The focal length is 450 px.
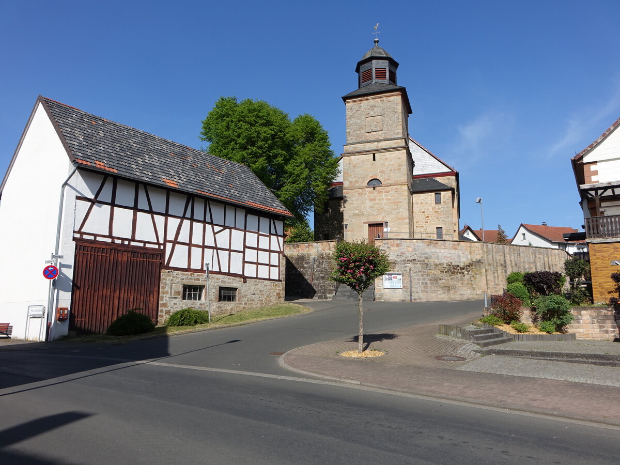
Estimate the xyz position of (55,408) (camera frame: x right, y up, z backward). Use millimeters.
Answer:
(-3665, -2536, -6512)

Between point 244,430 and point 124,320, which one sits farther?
point 124,320

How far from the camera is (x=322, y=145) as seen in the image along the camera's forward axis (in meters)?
38.3

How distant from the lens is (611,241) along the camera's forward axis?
17047 millimetres

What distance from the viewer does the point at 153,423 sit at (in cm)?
576

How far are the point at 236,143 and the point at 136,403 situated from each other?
89.8ft

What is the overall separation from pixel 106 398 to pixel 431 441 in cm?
500

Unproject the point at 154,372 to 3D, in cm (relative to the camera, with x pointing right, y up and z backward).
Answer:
(-340, -306, -991)

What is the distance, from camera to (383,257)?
42.7 ft

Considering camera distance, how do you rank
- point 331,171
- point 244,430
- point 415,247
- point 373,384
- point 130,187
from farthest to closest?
point 331,171 > point 415,247 > point 130,187 > point 373,384 > point 244,430

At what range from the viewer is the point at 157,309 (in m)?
20.0

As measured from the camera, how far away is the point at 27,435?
17.3 feet

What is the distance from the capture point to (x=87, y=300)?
56.9ft

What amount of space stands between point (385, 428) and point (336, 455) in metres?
1.34

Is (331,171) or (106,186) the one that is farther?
(331,171)

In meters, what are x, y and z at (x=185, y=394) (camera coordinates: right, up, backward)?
(-2.09, -2.71, -7.58)

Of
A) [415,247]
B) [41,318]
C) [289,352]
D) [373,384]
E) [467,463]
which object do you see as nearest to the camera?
[467,463]

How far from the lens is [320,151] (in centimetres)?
3741

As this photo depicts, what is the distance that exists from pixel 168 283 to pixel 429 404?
15.4m

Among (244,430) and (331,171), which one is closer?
(244,430)

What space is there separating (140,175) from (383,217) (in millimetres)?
21359

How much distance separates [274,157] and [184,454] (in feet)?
98.2

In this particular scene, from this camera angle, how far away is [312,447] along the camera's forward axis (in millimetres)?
4988
